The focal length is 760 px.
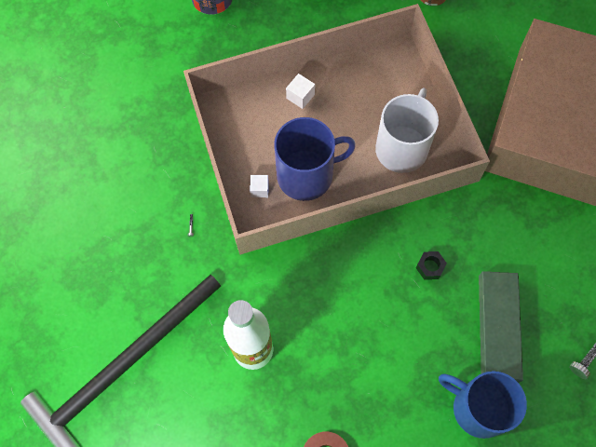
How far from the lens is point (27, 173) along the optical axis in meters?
1.23

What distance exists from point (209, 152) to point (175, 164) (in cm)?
10.1

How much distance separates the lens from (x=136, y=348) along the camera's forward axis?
1102 mm

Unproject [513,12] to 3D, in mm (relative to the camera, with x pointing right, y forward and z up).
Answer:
(376, 1328, 368)

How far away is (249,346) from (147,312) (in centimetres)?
23.8

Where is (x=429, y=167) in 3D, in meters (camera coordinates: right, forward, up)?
(0.212, 1.223, 0.091)

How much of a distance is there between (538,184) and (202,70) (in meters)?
0.56

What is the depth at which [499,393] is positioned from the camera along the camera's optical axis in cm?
109.6

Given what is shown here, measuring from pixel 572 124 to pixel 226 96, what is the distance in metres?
0.55

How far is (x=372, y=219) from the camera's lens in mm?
1196

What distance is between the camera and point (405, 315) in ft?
3.75

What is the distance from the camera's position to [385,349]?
3.688 feet

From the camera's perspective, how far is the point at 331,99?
1269mm

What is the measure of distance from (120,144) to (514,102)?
633 millimetres

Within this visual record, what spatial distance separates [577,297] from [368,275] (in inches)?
12.42

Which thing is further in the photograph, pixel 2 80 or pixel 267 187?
pixel 2 80

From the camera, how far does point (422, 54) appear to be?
128.5cm

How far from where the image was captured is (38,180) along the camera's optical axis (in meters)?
1.23

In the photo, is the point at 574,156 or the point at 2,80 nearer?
the point at 574,156

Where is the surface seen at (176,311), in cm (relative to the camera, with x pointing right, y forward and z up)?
(-18.1, 112.1, -13.1)
